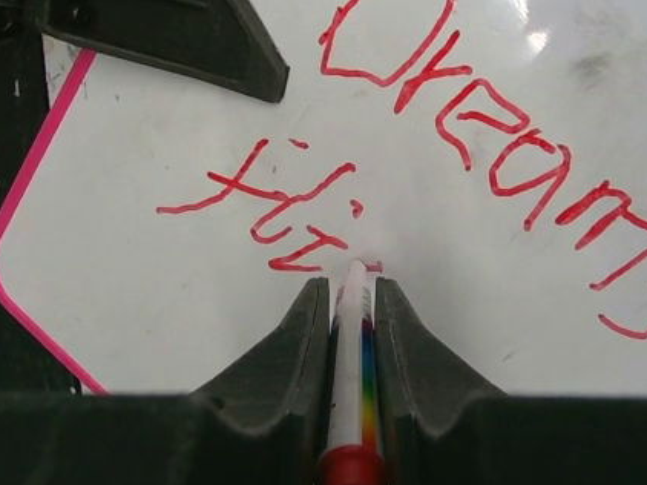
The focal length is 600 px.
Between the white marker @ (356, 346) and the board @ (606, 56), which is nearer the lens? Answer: white marker
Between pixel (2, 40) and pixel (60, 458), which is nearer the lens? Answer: pixel (60, 458)
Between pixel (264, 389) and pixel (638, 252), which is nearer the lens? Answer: pixel (264, 389)
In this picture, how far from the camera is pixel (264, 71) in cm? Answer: 19.5
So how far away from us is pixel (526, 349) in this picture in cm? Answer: 19.9
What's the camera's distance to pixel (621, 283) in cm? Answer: 18.1
